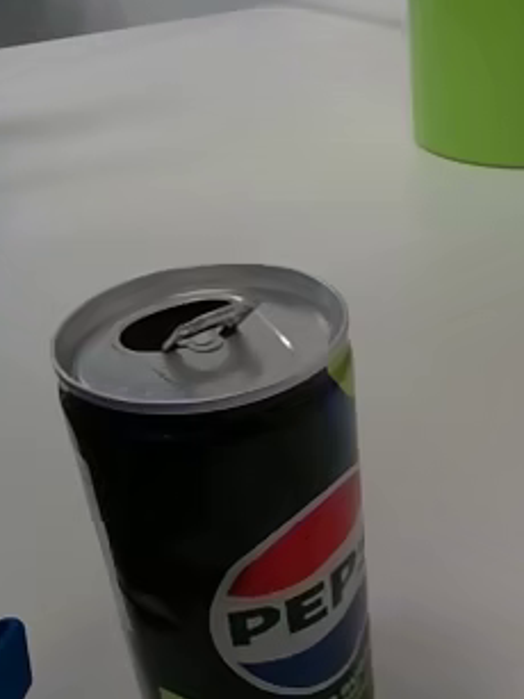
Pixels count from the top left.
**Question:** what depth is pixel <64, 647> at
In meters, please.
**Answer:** 0.234

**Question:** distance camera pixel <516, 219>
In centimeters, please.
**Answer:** 46.1

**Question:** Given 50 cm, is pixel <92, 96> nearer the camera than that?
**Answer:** Nope.

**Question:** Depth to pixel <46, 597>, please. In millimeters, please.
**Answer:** 251

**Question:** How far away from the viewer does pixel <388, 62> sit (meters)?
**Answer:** 0.799

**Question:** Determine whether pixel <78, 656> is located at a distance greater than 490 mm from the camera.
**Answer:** Nope.

